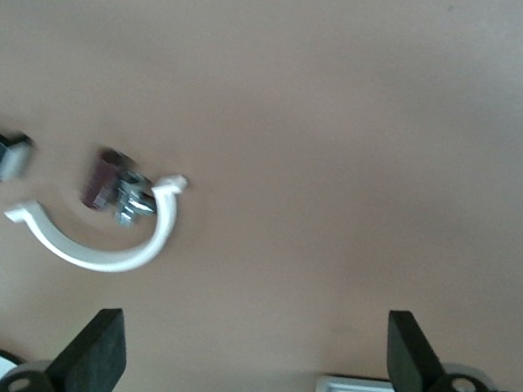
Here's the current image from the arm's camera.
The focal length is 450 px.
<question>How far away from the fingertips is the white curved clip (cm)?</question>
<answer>41.7 centimetres</answer>
